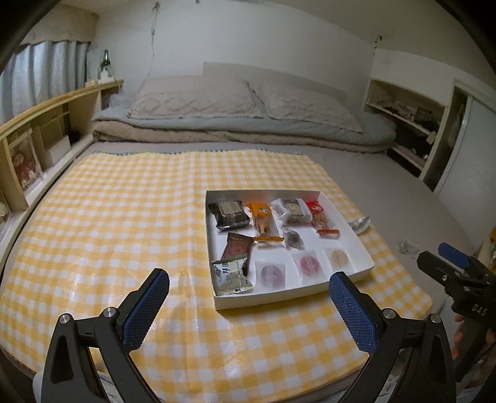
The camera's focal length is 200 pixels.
would the dark pack at pixel (x=229, y=213) be more than 130 mm across
Nope
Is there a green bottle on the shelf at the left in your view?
Yes, there is.
what is distance of the silver pack at pixel (x=231, y=275) to the camera
375 mm
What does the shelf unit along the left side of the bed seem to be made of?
Wood
What distance separates the white shallow box at pixel (x=359, y=244) from the camera?
430 mm
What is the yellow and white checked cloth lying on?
The checked cloth is lying on the bed.
